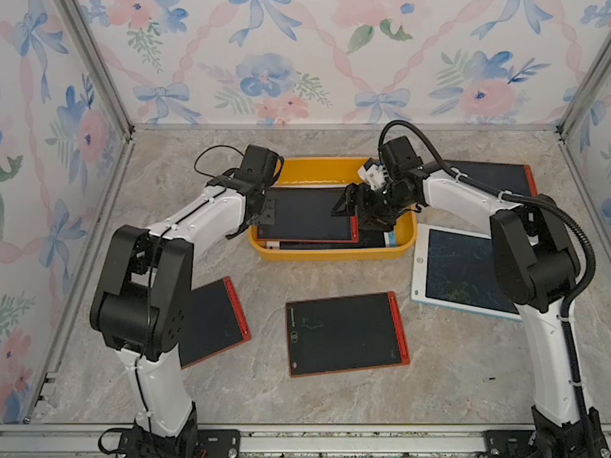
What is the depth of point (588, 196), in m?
1.144
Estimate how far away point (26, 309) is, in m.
0.850
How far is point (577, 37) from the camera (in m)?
1.061
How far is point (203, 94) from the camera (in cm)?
118.9
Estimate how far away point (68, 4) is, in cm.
95.2
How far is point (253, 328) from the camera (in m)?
0.892
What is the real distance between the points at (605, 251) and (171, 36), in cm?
107.9
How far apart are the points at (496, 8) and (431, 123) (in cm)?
35.1
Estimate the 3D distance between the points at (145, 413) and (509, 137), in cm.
103.5
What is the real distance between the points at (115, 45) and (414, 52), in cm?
69.8
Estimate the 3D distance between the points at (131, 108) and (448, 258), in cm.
87.9
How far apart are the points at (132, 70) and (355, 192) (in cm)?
63.5
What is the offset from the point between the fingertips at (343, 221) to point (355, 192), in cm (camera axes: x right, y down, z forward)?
2.2, -6.7, -6.1
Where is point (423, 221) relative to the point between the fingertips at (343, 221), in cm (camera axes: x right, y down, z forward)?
18.3, 0.3, 4.2
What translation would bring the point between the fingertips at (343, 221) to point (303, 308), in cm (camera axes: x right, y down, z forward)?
-8.5, 16.6, -8.3
